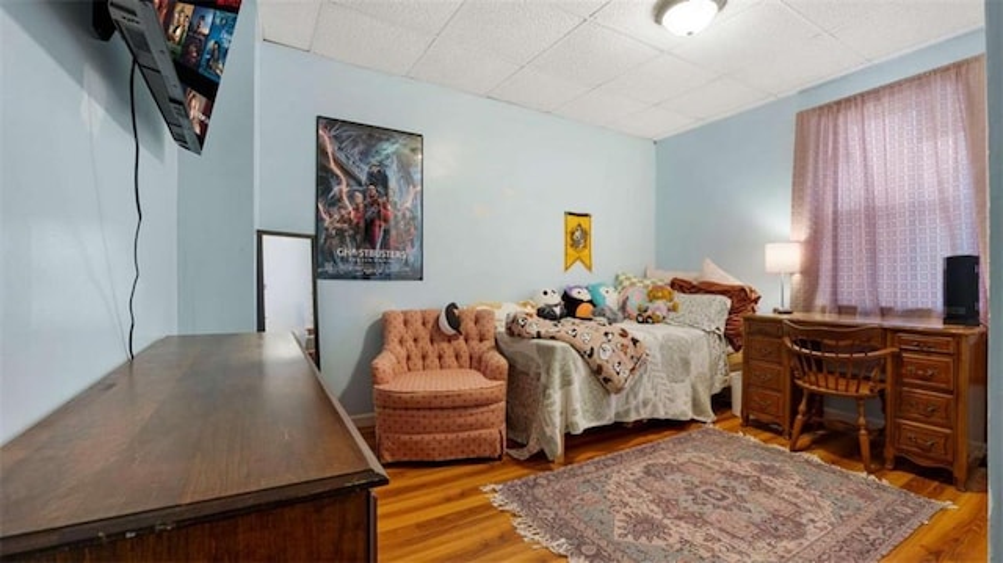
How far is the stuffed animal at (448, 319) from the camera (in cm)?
284.0
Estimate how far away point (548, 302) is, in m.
3.473
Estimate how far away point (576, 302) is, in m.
3.568
